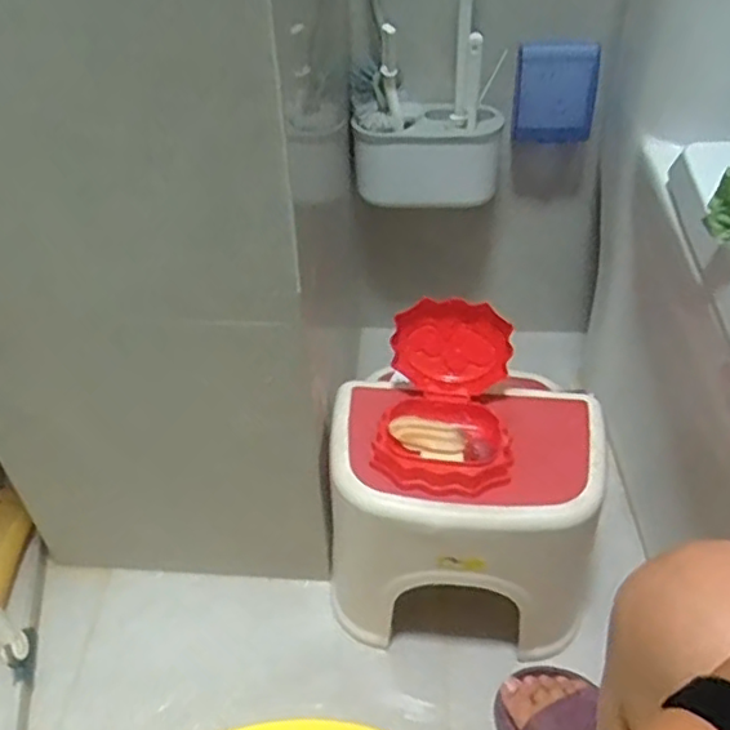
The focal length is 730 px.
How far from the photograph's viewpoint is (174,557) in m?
0.87

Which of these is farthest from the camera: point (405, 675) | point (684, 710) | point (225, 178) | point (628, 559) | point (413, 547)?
point (628, 559)

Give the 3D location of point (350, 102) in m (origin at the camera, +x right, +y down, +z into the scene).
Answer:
(-0.018, -0.323, 0.894)

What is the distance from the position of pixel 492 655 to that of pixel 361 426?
1.015 feet

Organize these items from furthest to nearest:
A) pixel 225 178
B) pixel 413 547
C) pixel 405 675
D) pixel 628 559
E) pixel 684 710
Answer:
pixel 628 559 > pixel 405 675 > pixel 413 547 > pixel 225 178 > pixel 684 710

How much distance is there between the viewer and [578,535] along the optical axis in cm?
67.2

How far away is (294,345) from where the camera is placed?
620 millimetres

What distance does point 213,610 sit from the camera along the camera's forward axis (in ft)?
2.83

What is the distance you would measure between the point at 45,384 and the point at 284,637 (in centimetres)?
39.8

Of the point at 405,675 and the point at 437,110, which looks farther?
the point at 437,110

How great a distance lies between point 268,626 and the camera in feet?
2.79

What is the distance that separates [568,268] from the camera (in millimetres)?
1111

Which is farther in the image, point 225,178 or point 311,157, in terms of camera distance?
point 311,157

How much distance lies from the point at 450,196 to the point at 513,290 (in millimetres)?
280

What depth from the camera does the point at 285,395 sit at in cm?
64.8

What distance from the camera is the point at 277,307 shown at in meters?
0.59

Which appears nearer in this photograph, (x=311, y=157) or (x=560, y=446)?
(x=560, y=446)

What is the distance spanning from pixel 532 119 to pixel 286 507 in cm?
59.1

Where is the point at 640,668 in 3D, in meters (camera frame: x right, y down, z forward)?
(0.141, 0.155, 0.372)

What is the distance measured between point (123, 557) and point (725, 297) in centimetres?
71.4

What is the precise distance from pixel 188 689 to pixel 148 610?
0.11 metres

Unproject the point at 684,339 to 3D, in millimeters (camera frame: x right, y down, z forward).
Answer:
(343, -27, 782)

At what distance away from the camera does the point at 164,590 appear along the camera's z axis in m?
0.88
